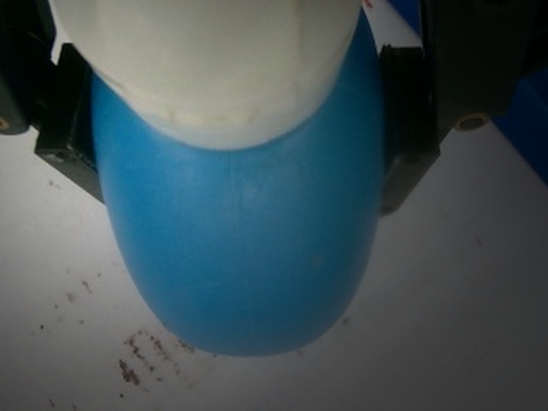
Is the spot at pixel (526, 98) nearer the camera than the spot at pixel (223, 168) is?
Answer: no
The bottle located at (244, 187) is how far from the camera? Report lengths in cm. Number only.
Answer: 7.0
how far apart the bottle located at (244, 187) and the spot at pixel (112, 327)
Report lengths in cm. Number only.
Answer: 18.4
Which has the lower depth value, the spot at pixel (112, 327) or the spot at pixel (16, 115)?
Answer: spot at pixel (16, 115)
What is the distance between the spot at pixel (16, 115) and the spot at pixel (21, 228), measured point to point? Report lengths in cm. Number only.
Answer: 18.4
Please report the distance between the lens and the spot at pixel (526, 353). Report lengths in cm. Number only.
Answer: 20.7
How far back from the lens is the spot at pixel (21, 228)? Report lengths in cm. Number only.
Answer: 22.4
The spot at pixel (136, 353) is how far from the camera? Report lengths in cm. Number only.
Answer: 21.2
